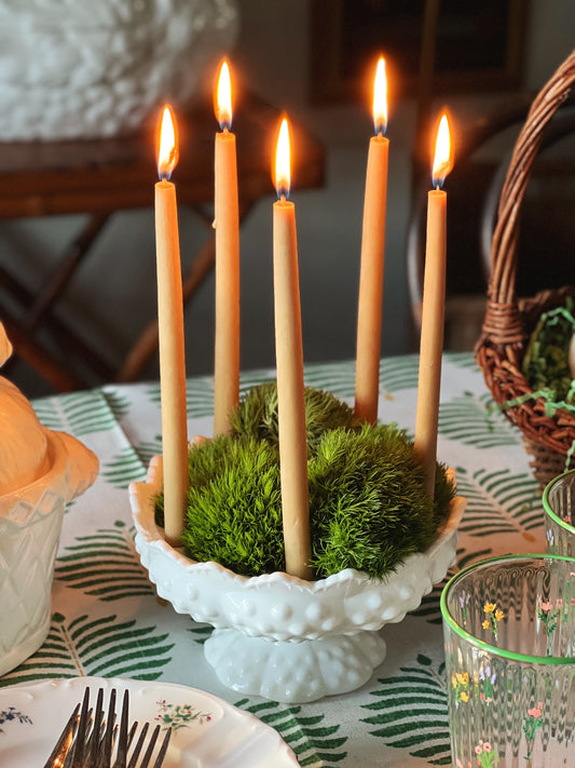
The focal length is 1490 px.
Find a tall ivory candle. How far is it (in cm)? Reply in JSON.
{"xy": [289, 376], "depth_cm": 85.8}
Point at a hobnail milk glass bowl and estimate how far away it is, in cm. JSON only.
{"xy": [286, 609], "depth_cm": 87.5}
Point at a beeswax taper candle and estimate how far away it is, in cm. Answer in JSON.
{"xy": [172, 336], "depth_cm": 90.8}
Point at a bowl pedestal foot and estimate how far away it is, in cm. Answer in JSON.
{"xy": [295, 663], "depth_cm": 94.0}
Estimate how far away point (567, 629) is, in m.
0.868
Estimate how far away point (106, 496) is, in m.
1.219
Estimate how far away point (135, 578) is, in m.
1.087
